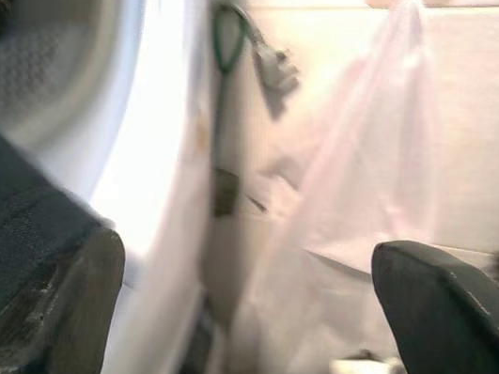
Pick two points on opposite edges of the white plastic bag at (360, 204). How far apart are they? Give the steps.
True span ≈ 20.4 cm
Edge pixels: (261, 188), (434, 216)
Span in the image = √((434 − 261)² + (216 − 188)²) = 175 px
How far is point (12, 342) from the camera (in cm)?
5.7
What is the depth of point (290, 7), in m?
0.378
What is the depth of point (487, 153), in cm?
39.5
